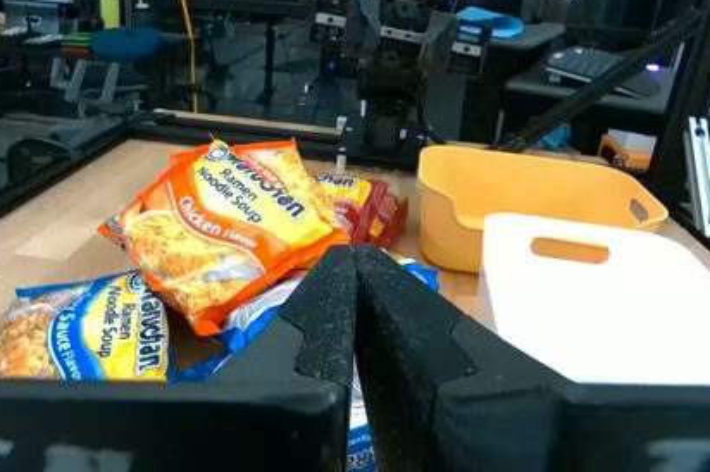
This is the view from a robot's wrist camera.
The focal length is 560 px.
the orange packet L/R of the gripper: left
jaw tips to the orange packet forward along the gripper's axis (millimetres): 238
